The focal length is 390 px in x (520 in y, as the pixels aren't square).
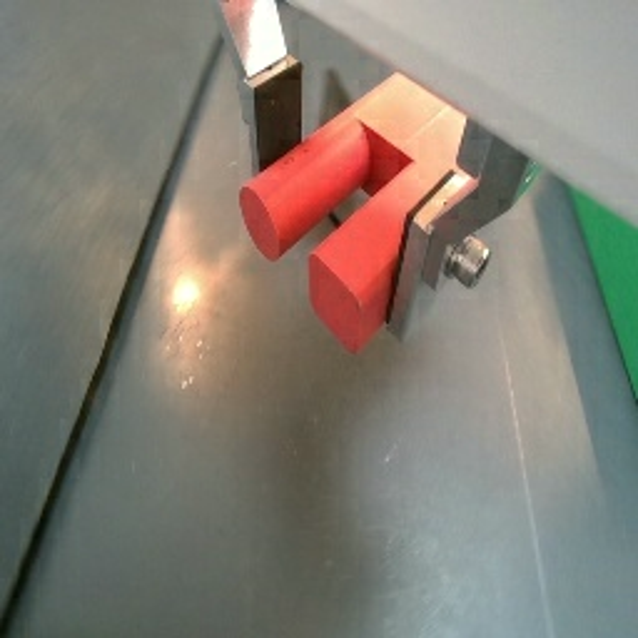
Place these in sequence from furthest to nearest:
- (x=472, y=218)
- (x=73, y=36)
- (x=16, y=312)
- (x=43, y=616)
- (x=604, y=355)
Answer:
1. (x=73, y=36)
2. (x=604, y=355)
3. (x=16, y=312)
4. (x=43, y=616)
5. (x=472, y=218)

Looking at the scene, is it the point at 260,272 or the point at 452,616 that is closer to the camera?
the point at 452,616

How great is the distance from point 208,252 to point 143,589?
0.165 m

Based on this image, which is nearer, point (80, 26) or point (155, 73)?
point (80, 26)

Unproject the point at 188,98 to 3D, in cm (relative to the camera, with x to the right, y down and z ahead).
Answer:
(-11.0, -14.9, 34.6)

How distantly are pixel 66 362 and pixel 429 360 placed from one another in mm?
214

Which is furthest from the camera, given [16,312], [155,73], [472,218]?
[155,73]

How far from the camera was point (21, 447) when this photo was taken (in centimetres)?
19.1

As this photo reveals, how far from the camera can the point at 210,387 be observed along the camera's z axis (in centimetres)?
23.5

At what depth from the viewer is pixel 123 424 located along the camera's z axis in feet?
0.732

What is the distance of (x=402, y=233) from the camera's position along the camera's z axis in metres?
0.135

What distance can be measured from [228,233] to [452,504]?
20.3 centimetres

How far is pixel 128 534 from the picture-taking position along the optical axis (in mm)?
197

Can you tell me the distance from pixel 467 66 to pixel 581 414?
0.230 meters

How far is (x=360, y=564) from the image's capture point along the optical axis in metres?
0.193

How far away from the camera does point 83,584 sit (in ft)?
0.611

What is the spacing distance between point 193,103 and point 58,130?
0.430 ft

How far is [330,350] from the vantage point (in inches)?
9.78

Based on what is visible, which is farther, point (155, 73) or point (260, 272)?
point (155, 73)

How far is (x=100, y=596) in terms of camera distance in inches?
7.25

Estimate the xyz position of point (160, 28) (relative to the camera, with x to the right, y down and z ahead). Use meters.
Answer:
(-0.134, -0.195, 0.344)

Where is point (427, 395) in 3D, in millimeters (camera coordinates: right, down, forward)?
(70, 33, 236)

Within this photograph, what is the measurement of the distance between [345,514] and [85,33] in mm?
308
